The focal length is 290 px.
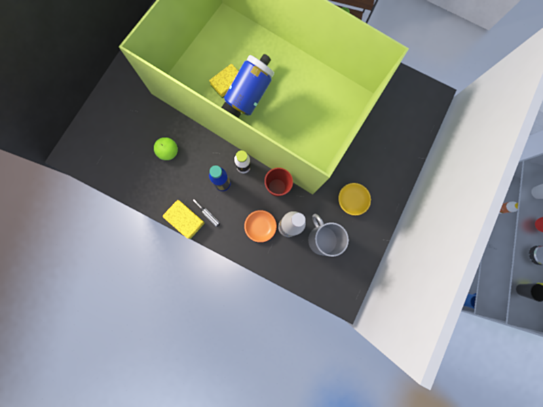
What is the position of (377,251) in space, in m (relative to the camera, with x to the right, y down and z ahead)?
(0.320, 0.144, 0.886)

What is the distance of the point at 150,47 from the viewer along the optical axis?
0.803 metres

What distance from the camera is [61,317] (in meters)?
1.556

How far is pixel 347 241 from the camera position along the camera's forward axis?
0.774 metres

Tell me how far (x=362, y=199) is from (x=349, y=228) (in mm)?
99

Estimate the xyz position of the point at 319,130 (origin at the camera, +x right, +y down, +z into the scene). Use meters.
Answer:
(0.152, -0.232, 0.933)

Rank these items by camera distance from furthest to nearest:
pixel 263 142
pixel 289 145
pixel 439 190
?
pixel 289 145 → pixel 439 190 → pixel 263 142

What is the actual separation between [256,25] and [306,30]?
0.645 ft

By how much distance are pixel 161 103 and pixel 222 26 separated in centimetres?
33.2

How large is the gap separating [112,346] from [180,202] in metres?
1.178

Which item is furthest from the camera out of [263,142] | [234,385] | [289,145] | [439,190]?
[234,385]

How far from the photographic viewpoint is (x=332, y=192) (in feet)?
2.977

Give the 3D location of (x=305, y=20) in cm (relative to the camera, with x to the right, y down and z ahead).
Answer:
(9.7, -53.1, 85.2)

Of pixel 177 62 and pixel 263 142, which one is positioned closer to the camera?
pixel 263 142

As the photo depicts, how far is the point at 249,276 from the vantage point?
162.7 centimetres

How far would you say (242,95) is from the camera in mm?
780

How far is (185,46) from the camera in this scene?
94.2cm

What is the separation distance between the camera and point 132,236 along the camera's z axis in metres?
1.633

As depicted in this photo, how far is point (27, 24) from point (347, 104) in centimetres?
85.1

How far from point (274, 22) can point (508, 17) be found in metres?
1.972

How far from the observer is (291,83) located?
953mm

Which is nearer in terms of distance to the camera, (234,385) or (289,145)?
(289,145)
